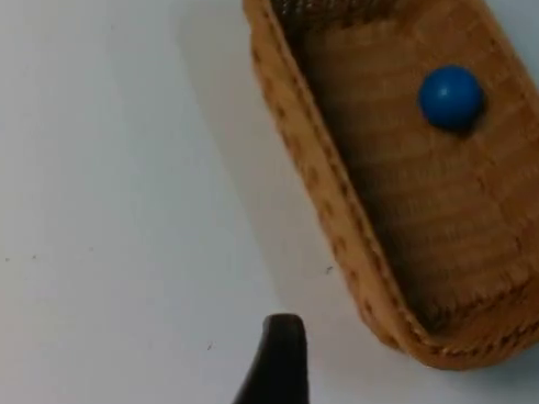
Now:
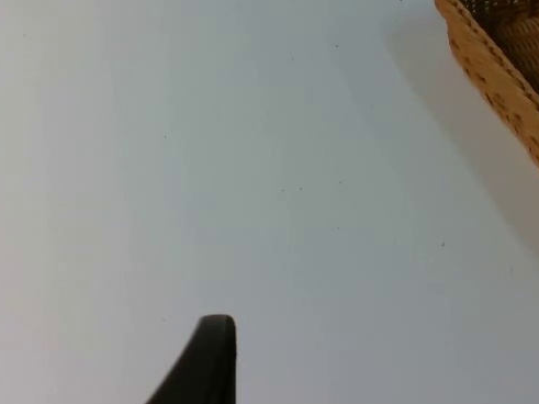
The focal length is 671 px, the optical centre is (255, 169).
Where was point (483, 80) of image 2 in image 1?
[283, 115]
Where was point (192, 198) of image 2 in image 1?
out of view
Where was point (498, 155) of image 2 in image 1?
[287, 215]
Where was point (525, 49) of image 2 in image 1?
[332, 71]
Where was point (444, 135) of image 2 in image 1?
[228, 180]
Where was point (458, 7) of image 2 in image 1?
[269, 20]
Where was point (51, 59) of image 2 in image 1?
out of view
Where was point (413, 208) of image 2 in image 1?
[178, 287]
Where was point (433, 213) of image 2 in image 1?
[201, 296]
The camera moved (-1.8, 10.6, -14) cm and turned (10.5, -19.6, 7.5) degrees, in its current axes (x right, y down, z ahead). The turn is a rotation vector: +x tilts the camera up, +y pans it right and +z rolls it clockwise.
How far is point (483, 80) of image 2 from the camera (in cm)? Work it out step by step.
Match in image 1: (283, 115)
Lens distortion: small
Corrected for the turn = (283, 115) rotated by (-10.5, 19.6, -7.5) degrees = (526, 220)
Disparity in y = 220 − 80 = 140 px
Pixels from centre = 220 − 169 = 51 px
Depth = (focal length × move down − pixels from centre × move ahead) / disparity = (671 × 10.6 − 51 × (-14)) / 140 = (7112.6 − (-714)) / 140 = 7826.6 / 140 = 55.9 cm
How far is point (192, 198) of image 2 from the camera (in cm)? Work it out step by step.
Match in image 1: out of view, so can't triangulate
Depth ≈ 50.9 cm
